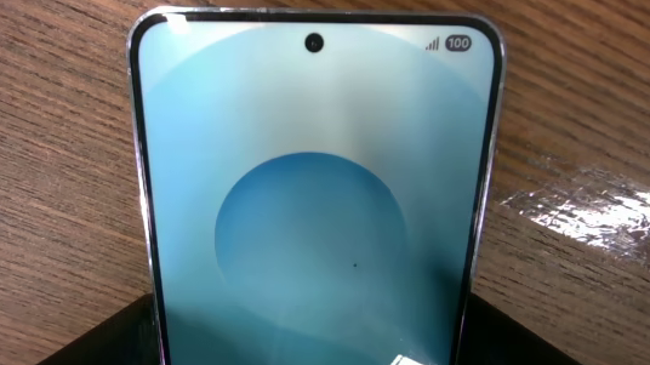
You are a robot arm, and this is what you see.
- Determine whether the spot at [298, 26] is positioned farther from the camera than the spot at [138, 295].
- nope
- Now determine: the spot at [576, 184] or the spot at [387, 44], which is farther from the camera?
- the spot at [576, 184]
- Estimate depth: the spot at [593, 177].
- roughly 9.1 centimeters
- depth from camera for the spot at [33, 176]
- roughly 8.7 centimeters
- What is the distance between the camera and the spot at [643, 43]?
- roughly 8.2 centimeters
